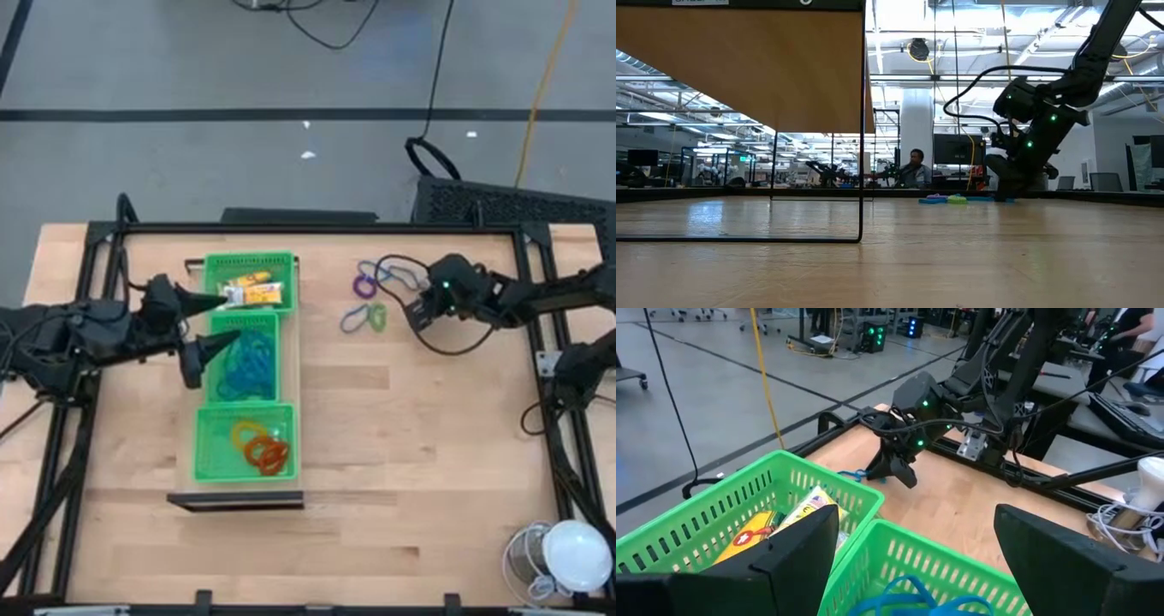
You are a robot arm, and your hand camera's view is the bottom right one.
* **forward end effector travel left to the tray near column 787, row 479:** 140 mm
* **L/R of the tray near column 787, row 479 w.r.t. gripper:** left
